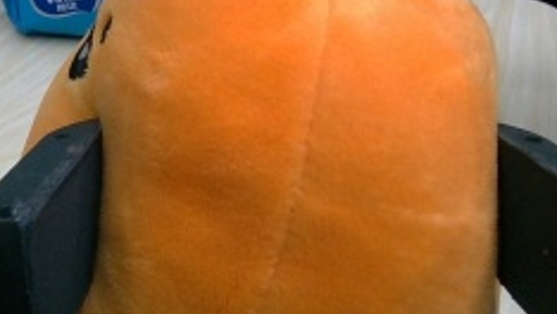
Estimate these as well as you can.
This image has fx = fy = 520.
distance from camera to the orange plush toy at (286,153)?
7.1cm, roughly.
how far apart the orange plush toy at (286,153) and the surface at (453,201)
Around 2.5cm, point to point.
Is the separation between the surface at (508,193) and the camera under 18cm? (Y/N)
Y
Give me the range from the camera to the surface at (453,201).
It's about 7.6cm away.
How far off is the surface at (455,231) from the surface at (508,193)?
Looks like 1.6cm.
